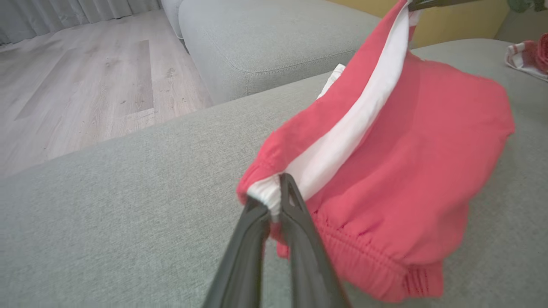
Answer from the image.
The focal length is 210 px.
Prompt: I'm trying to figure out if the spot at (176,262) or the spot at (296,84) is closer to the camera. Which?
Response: the spot at (176,262)

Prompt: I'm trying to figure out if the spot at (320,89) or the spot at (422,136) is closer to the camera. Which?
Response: the spot at (422,136)

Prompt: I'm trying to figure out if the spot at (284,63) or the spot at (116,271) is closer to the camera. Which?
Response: the spot at (116,271)

